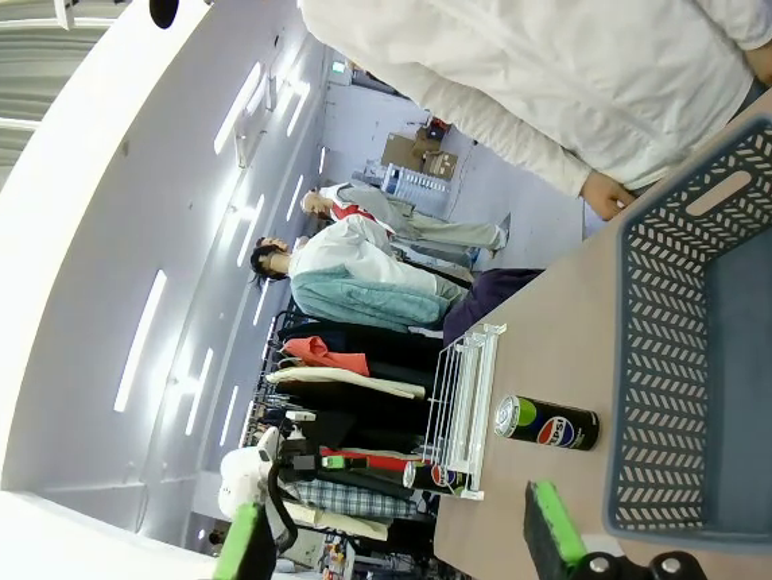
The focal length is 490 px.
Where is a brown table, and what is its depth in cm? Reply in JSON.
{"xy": [570, 337], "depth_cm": 75.4}
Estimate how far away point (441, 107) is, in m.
0.69
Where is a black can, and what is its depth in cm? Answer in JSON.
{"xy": [546, 421], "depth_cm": 59.8}
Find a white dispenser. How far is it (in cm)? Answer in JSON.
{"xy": [464, 391], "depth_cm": 116.5}
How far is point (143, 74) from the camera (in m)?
2.48
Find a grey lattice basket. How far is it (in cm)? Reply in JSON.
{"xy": [652, 405], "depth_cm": 42.0}
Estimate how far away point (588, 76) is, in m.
0.54
